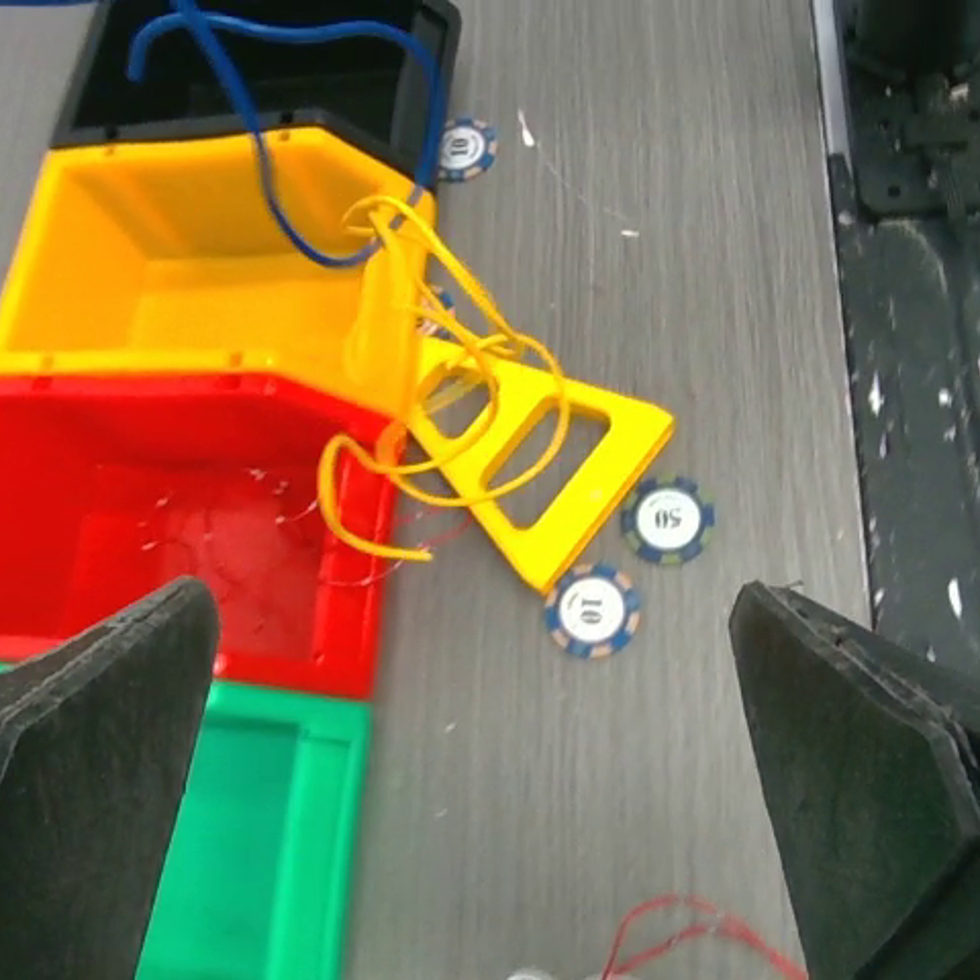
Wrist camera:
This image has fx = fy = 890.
Sliding the yellow plastic bin located at (164,284) straight sideways out of the frame, which way is the shorter trip, left or right? Left.
Should a planner that only sees the left half of the picture be able to grasp the yellow plastic bin located at (164,284)? Yes.
